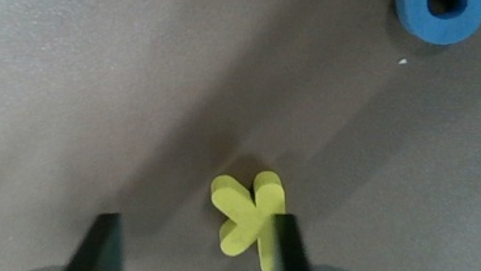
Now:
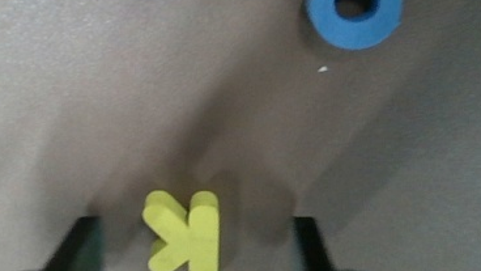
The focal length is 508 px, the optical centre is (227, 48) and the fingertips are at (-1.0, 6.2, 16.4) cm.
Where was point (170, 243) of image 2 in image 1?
[240, 223]
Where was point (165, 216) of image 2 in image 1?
[232, 198]
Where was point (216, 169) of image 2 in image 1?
[278, 151]
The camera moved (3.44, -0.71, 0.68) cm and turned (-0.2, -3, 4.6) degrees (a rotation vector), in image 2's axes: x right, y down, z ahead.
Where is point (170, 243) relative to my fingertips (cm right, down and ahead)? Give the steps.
Same point in image 1: (240, 223)
Lens distortion: small
Without the rotation = (240, 223) rotated by (0.2, 3, -4.6) degrees = (281, 219)
Parallax in x = 281 - 170 = 111 px
Pixels from centre = 281 - 227 = 54 px
Depth = (focal length * move right - pixels from centre * move ahead) / parallax = (508 * 3.44 - 54 * 0.68) / 111 = (1747.52 - 36.72) / 111 = 1710.8 / 111 = 15.4 cm
Right of the camera = (x - centre x) * depth / focal length = (170 - 227) * 15.4 / 508 = -1.7 cm
Down from the camera = (y - centre y) * depth / focal length = (243 - 48) * 15.4 / 508 = 5.9 cm
From the fingertips = (right, down, depth) - fingertips = (-1.7, 5.9, 15.4) - (-1.0, 6.2, 16.4) = (-0.7, -0.3, -1.0) cm
Between the fingers? yes
